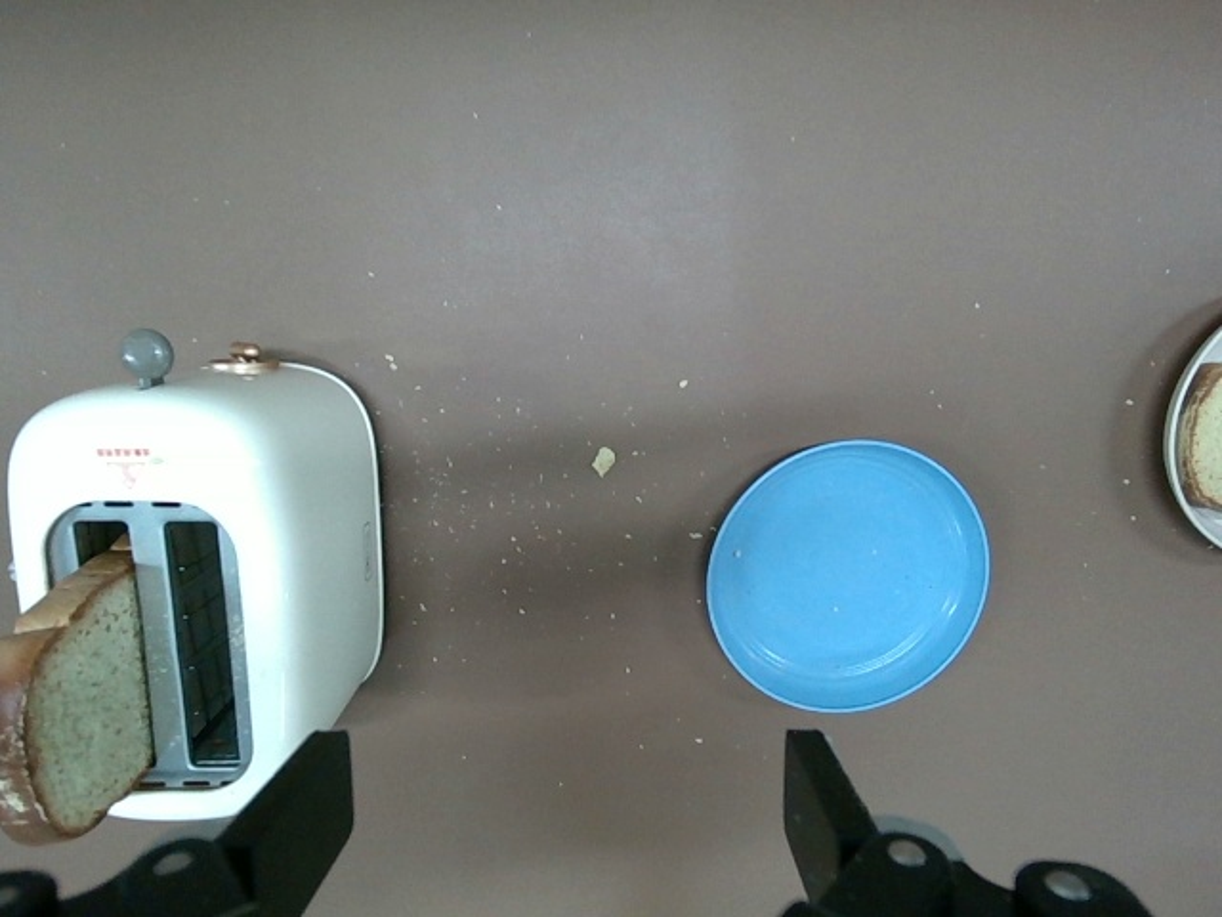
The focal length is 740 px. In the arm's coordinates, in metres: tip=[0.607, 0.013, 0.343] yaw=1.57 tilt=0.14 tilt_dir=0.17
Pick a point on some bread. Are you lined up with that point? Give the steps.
Bread: pixel (73, 688)
Going straight down, the gripper lands at: (589, 443)
Offset right in the image ≈ -0.219 m
Offset up in the image ≈ -0.060 m
Image right, in the arm's axes = (cos(yaw), sin(yaw)) = (cos(1.57), sin(1.57)) = (0.001, 1.000)
Image up, in the arm's axes = (-sin(yaw), cos(yaw)) = (-1.000, 0.001)
Move = offset right * image right + offset up * image up = -0.219 * (0.001, 1.000) + (-0.060) * (-1.000, 0.001) = (0.060, -0.219) m
Target = tip + move = (0.607, 0.013) + (0.060, -0.219) = (0.667, -0.206) m
Distance to move = sqrt(0.060^2 + (-0.219)^2) = 0.227 m
Lined up (within 0.02 m)? 0.227 >= 0.02, so no
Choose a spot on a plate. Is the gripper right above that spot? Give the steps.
Plate: pixel (850, 558)
Going straight down, the gripper lands at: (589, 443)
Offset right in the image ≈ 0.182 m
Offset up in the image ≈ -0.087 m
Image right, in the arm's axes = (cos(yaw), sin(yaw)) = (cos(1.57), sin(1.57)) = (0.001, 1.000)
Image up, in the arm's axes = (-sin(yaw), cos(yaw)) = (-1.000, 0.001)
Move = offset right * image right + offset up * image up = 0.182 * (0.001, 1.000) + (-0.087) * (-1.000, 0.001) = (0.087, 0.182) m
Target = tip + move = (0.607, 0.013) + (0.087, 0.182) = (0.694, 0.195) m
Distance to move = sqrt(0.087^2 + 0.182^2) = 0.202 m
Lined up (within 0.02 m)? 0.202 >= 0.02, so no
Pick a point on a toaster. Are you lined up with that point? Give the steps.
Toaster: pixel (235, 469)
Going straight down, the gripper lands at: (589, 443)
Offset right in the image ≈ -0.162 m
Offset up in the image ≈ 0.023 m (measured parallel to the ground, though from here the point appears below the landing spot)
Image right, in the arm's axes = (cos(yaw), sin(yaw)) = (cos(1.57), sin(1.57)) = (0.001, 1.000)
Image up, in the arm's axes = (-sin(yaw), cos(yaw)) = (-1.000, 0.001)
Move = offset right * image right + offset up * image up = -0.162 * (0.001, 1.000) + 0.023 * (-1.000, 0.001) = (-0.023, -0.162) m
Target = tip + move = (0.607, 0.013) + (-0.023, -0.162) = (0.584, -0.149) m
Distance to move = sqrt((-0.023)^2 + (-0.162)^2) = 0.164 m
Lined up (within 0.02 m)? 0.164 >= 0.02, so no
